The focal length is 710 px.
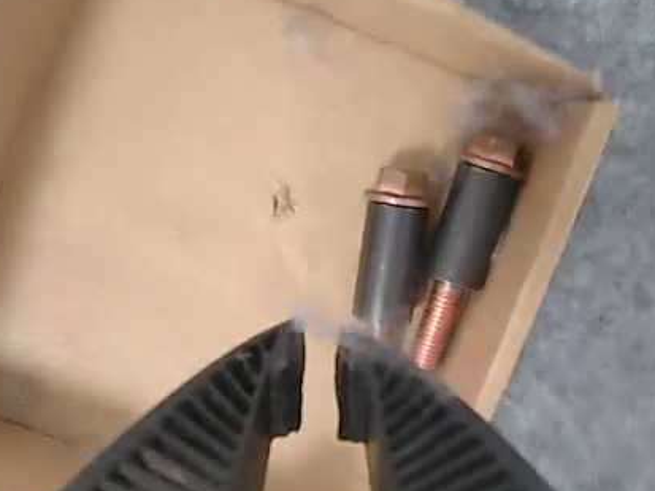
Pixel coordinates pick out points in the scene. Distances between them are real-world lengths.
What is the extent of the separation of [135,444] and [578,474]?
166mm

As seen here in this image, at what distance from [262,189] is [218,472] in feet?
0.42

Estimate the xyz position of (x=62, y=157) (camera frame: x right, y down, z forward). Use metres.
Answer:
(-0.076, -0.026, 0.213)

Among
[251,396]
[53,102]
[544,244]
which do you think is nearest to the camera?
[251,396]

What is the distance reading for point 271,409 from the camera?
11.5 cm

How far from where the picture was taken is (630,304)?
211mm

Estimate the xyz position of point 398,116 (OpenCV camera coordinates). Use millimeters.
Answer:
(21, -38, 206)

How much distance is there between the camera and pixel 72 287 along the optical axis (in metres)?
0.22

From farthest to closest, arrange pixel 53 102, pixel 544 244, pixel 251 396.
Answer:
pixel 53 102 > pixel 544 244 > pixel 251 396

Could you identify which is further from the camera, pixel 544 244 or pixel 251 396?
pixel 544 244

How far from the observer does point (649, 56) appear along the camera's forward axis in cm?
20.3

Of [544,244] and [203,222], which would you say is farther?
[203,222]

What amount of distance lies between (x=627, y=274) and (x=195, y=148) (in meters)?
0.13

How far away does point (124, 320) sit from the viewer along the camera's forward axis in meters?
0.22

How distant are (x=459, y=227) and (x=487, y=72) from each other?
42 millimetres

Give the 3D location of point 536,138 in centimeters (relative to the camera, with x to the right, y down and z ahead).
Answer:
(5.5, -2.8, 18.6)

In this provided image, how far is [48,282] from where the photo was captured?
0.22 meters

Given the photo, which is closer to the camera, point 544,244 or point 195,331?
point 544,244

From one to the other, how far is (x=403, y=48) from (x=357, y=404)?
11.9cm

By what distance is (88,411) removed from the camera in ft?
0.73

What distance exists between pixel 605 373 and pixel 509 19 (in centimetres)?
11.0

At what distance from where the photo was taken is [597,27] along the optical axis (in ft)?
0.67

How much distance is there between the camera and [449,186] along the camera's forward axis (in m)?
0.21
